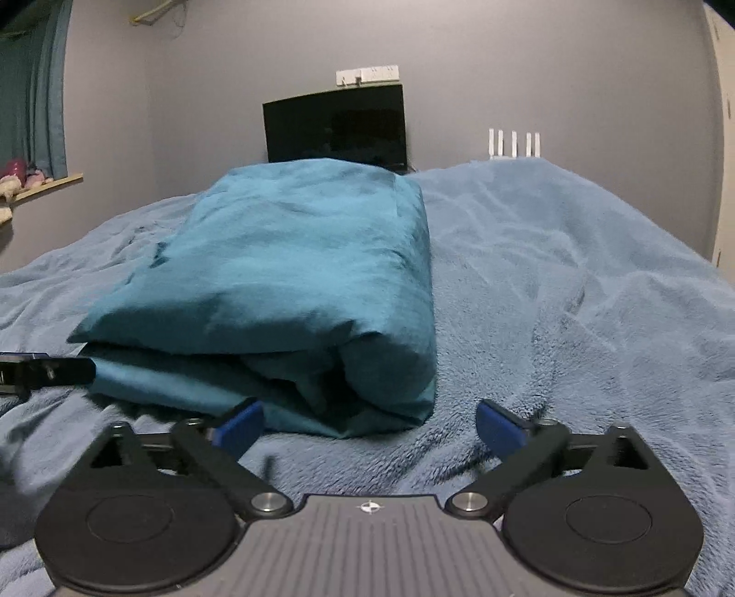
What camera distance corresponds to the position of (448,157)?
5.711ft

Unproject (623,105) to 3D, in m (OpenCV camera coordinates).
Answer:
(1.462, -1.238, 1.283)

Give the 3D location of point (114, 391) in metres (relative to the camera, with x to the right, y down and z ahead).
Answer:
(-0.201, 0.056, 0.216)

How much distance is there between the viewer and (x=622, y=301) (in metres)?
0.27

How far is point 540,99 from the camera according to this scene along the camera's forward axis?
144.3cm

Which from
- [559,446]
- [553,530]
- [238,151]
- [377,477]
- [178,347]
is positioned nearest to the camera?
[553,530]

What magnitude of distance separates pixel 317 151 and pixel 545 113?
4.271ft

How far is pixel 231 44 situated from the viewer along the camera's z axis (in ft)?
5.15

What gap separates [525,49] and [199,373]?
211.7 centimetres

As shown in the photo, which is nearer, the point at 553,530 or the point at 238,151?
the point at 553,530

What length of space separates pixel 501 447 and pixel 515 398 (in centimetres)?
9.4

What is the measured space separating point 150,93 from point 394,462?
292.9 cm

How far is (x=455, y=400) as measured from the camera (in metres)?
0.20

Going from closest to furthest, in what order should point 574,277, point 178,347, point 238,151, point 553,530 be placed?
point 553,530 < point 178,347 < point 574,277 < point 238,151

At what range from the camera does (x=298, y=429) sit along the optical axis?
0.633 ft

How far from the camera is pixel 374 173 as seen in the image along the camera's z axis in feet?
1.38

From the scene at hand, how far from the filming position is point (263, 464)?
0.17 m

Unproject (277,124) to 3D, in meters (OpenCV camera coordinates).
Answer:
(-0.504, -1.086, 1.650)

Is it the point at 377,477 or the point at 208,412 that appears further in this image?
the point at 208,412

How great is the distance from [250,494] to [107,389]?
0.800ft

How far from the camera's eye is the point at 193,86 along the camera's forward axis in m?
1.74

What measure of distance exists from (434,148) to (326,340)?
6.175ft

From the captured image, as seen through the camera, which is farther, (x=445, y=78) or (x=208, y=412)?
(x=445, y=78)
